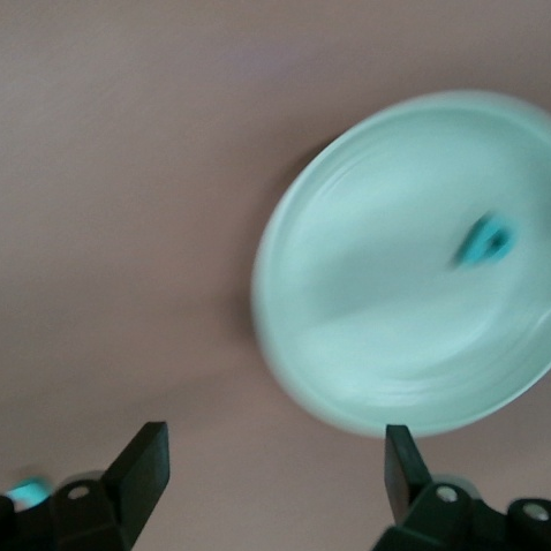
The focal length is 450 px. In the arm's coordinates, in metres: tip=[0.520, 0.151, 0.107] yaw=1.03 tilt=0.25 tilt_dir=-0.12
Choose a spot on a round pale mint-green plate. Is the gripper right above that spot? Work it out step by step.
Round pale mint-green plate: pixel (400, 317)
Where the gripper would land: (271, 333)
Error right in the image: about 0.080 m
Error up in the image: about -0.005 m (measured in the arm's xy plane; from this camera angle, the point appears above the landing spot)
Image right, in the arm's axes = (cos(yaw), sin(yaw)) = (cos(1.03), sin(1.03)) = (0.515, 0.857)
Image up, in the arm's axes = (-sin(yaw), cos(yaw)) = (-0.857, 0.515)
Move = error right * image right + error up * image up = 0.080 * (0.515, 0.857) + (-0.005) * (-0.857, 0.515) = (0.045, 0.066) m
Goal = tip + move = (0.520, 0.151) + (0.045, 0.066) = (0.565, 0.217) m
Length of the move = sqrt(0.045^2 + 0.066^2) = 0.080 m
Lined up (within 0.02 m)? 0.080 >= 0.02, so no
